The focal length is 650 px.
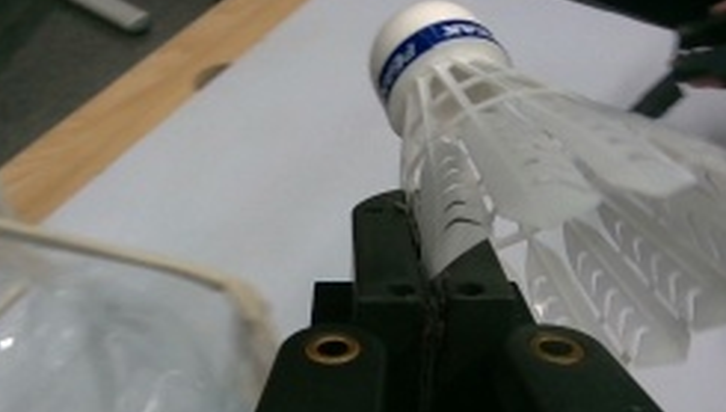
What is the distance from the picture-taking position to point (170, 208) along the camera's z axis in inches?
18.54

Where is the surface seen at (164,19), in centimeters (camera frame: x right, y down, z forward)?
(-52.2, -48.9, 168.8)

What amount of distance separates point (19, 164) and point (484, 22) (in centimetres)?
43.0

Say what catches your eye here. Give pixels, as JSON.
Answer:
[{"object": "white plastic shuttlecock", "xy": [546, 167]}]

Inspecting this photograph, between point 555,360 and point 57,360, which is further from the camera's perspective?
point 57,360

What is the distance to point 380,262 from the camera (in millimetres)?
88

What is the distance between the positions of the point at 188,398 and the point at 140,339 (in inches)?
2.13

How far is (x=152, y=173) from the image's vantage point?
1.623 ft

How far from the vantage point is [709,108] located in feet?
1.74

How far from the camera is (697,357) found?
0.39 metres

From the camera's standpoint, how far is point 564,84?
548 millimetres

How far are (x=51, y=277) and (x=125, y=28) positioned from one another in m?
1.35

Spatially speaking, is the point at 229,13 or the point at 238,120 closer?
the point at 238,120

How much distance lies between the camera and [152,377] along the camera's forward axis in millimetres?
385

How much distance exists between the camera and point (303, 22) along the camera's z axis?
61.4 cm

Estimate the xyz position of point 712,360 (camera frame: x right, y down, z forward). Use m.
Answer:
(0.211, 0.093, 0.390)

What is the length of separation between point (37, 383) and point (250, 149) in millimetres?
226

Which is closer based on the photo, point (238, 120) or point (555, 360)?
point (555, 360)
